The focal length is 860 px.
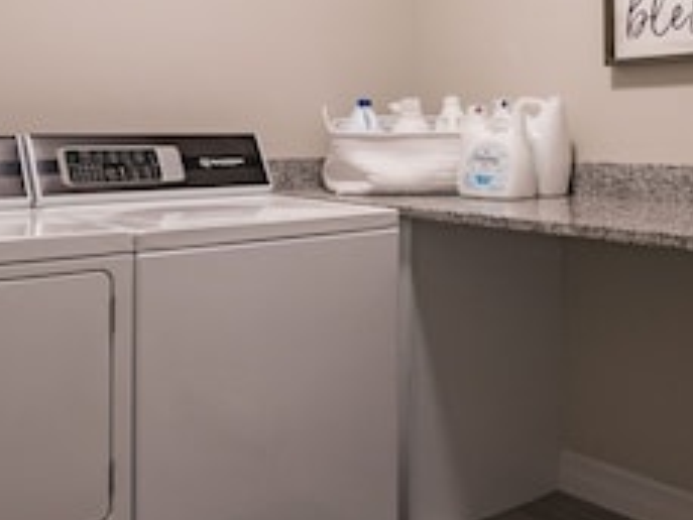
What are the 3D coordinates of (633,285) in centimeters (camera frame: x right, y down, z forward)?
(82, 7, 242)

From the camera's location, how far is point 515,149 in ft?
7.57

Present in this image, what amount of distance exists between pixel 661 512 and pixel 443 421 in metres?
0.66

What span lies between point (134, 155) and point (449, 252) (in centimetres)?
86

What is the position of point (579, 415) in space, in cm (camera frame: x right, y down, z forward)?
(71, 46, 264)

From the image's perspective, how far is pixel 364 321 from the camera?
206 cm

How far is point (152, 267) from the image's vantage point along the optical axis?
68.5 inches

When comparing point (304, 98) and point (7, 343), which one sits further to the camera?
point (304, 98)

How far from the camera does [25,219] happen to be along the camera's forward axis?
196 centimetres

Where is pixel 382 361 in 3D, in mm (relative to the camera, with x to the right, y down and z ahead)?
(95, 228, 2106)

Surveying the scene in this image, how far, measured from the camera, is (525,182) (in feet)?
7.65

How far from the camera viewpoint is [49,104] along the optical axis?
2319mm

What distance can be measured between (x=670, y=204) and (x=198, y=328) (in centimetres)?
122

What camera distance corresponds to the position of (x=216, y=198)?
2378 millimetres

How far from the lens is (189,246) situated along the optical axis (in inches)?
70.0

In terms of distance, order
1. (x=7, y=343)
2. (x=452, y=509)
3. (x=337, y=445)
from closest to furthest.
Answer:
(x=7, y=343) → (x=337, y=445) → (x=452, y=509)

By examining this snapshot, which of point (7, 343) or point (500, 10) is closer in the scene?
point (7, 343)

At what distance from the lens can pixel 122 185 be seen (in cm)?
224

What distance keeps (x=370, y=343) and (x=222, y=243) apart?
1.53 ft

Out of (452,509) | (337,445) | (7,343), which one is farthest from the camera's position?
(452,509)

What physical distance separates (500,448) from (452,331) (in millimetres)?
437

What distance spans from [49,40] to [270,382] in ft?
3.62
